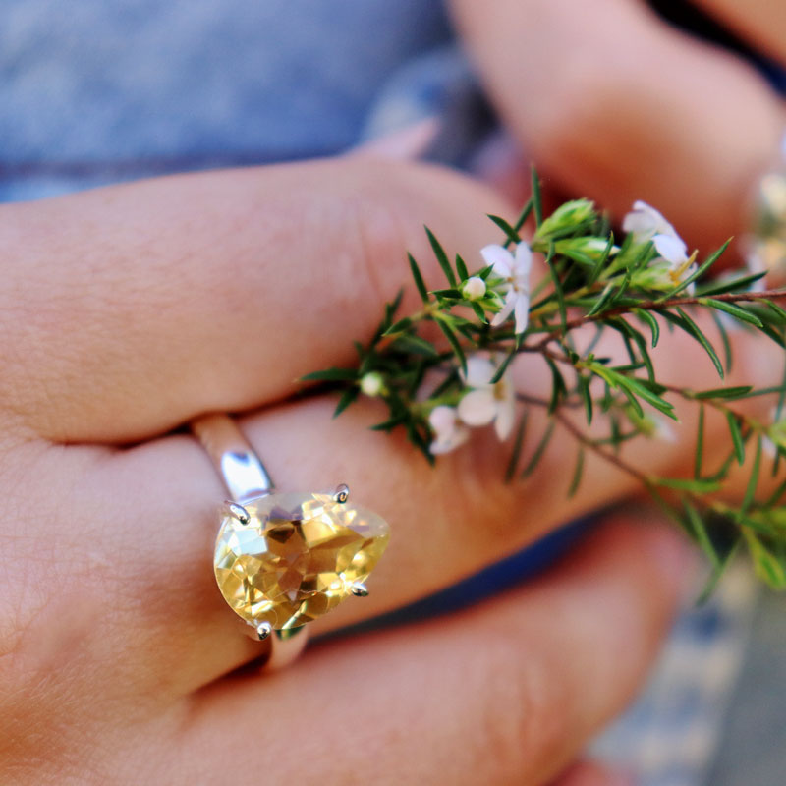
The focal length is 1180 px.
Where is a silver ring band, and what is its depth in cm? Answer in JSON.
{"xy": [244, 491], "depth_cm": 8.9}
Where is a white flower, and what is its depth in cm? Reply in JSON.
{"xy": [662, 243], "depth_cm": 7.6}
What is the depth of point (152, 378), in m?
0.091
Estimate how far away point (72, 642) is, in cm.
8.5
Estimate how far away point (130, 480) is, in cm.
9.0
